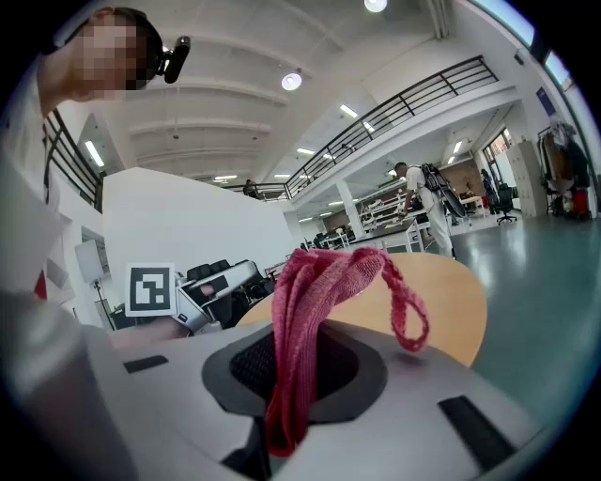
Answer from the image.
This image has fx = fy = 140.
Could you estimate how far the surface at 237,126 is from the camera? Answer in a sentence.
The surface at 237,126 lies at roughly 137.5 inches from the camera.
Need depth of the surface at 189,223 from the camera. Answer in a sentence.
The surface at 189,223 lies at roughly 81.0 inches from the camera.
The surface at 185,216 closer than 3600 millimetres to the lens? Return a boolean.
True
